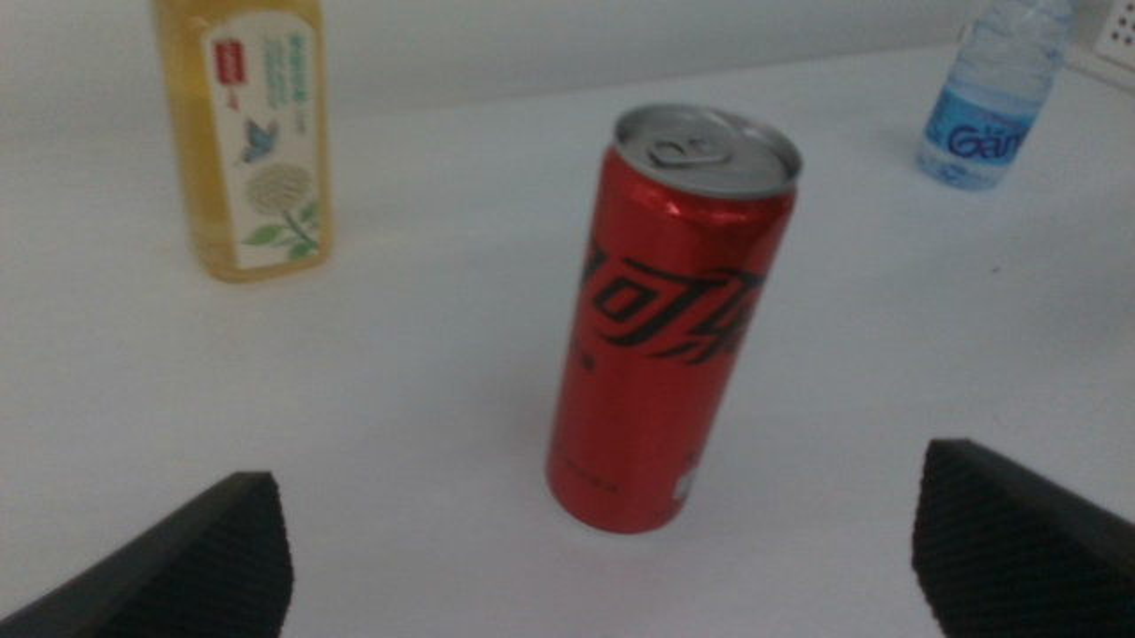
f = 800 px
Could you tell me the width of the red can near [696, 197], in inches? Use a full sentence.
The span of the red can near [696, 197] from edge to edge is 2.0 inches.

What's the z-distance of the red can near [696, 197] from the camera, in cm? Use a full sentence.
The depth of the red can near [696, 197] is 20.8 centimeters.

